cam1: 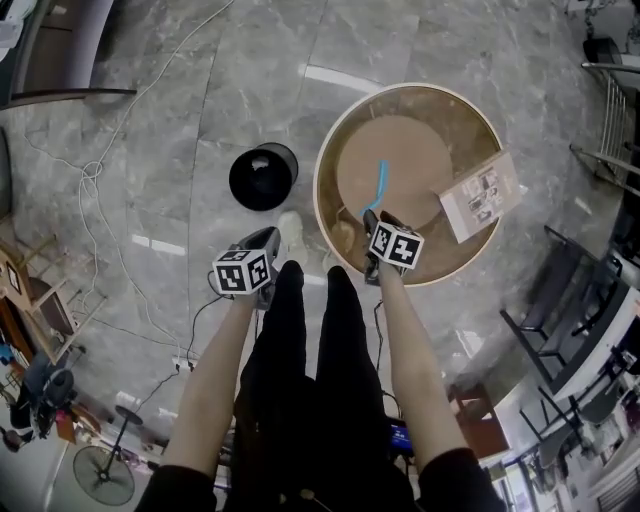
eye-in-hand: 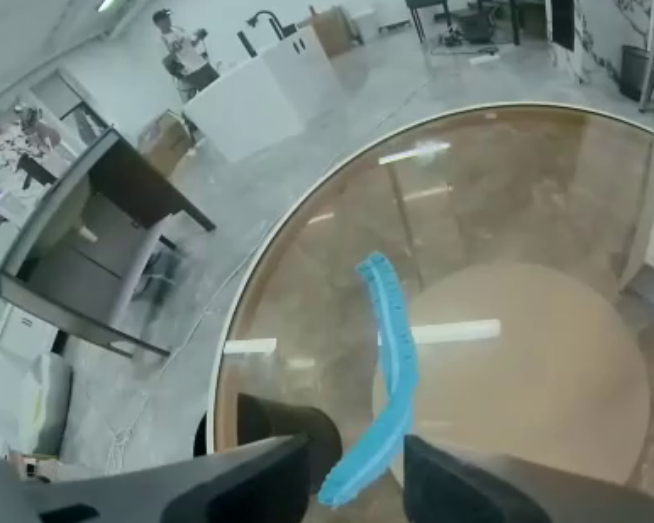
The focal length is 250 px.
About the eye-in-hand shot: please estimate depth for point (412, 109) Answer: 4.2 feet
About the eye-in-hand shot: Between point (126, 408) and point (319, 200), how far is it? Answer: 4.5 feet
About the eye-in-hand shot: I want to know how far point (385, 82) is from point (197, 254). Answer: 5.6 feet
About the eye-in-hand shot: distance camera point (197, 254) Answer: 4.4 feet
